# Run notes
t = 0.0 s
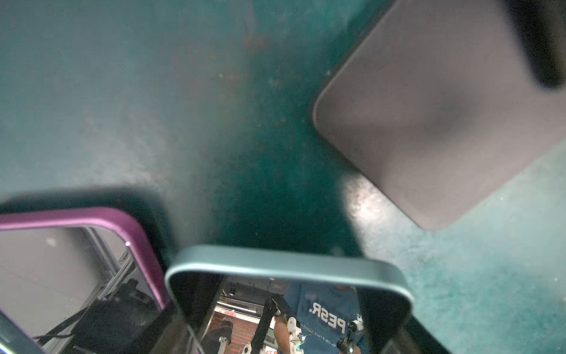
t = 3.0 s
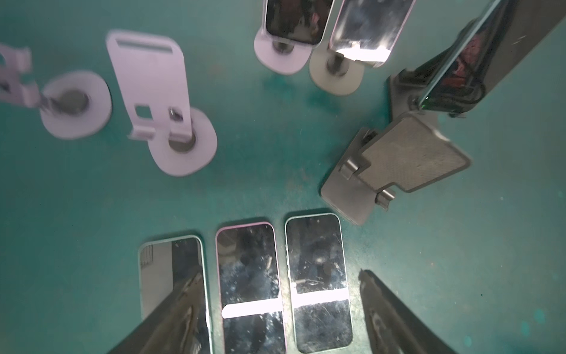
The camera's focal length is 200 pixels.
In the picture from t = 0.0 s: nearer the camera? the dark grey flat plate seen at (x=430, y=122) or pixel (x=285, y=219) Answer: the dark grey flat plate seen at (x=430, y=122)
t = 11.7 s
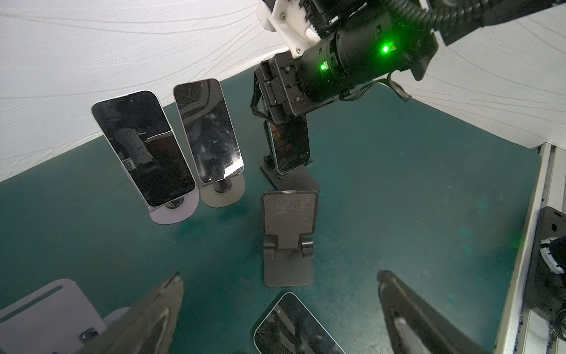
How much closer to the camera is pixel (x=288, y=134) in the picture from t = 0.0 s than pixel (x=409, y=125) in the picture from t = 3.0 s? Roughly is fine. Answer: 10 centimeters
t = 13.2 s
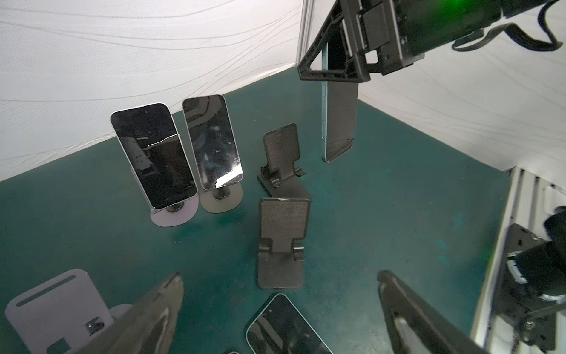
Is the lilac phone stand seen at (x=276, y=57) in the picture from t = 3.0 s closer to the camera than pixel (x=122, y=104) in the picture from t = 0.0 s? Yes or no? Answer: no
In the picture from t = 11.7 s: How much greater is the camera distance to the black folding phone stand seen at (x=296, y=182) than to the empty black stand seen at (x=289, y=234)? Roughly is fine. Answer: around 12 centimeters
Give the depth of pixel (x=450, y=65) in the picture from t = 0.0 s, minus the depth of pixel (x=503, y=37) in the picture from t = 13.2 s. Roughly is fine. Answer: -37 centimeters
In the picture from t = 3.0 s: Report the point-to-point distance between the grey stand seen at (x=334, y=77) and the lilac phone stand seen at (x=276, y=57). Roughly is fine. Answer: around 9 centimeters
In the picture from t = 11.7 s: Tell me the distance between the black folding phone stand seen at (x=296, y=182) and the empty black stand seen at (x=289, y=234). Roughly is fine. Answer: around 13 centimeters
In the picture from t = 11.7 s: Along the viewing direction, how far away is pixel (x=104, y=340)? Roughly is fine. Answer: around 6 centimeters
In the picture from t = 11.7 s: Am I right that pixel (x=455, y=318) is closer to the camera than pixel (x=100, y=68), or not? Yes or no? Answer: yes
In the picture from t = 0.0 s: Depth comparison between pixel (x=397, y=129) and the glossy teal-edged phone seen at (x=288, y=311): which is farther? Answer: the glossy teal-edged phone seen at (x=288, y=311)
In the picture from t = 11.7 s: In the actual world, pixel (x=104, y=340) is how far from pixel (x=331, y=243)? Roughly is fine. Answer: around 30 centimeters
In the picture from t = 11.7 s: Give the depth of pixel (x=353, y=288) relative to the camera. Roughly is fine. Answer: around 29 centimeters
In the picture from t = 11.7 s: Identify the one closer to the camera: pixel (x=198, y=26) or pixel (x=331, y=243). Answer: pixel (x=331, y=243)
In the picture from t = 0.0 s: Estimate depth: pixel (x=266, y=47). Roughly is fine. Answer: around 6 centimeters
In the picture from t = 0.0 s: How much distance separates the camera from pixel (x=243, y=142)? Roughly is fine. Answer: around 7 centimeters
